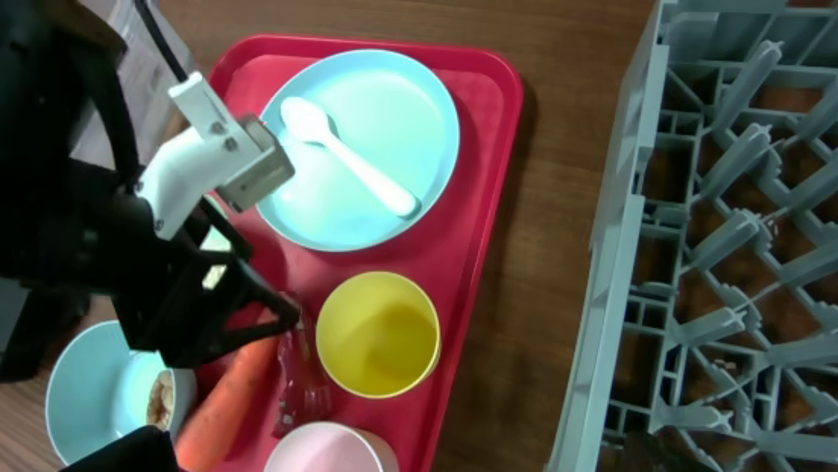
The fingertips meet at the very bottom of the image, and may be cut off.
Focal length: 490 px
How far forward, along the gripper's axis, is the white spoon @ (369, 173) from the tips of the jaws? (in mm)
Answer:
~332mm.
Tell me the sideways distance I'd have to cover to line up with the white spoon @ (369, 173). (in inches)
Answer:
Left by 0.8in.
